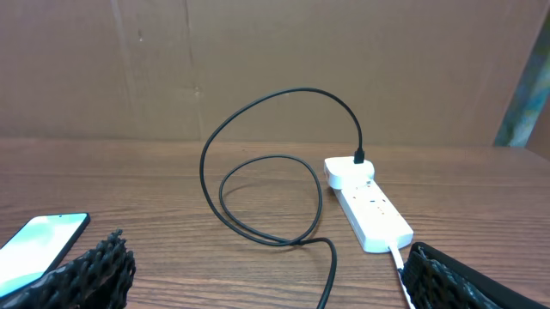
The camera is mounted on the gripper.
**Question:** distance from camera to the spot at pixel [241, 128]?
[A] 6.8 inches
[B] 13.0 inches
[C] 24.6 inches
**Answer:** C

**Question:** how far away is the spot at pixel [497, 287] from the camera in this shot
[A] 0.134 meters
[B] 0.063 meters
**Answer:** B

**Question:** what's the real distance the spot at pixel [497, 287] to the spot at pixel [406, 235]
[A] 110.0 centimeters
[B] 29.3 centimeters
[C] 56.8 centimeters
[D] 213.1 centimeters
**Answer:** B

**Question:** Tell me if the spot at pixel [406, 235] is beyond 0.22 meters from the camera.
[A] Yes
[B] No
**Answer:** A

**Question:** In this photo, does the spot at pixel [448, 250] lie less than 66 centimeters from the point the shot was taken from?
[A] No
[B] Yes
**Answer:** B

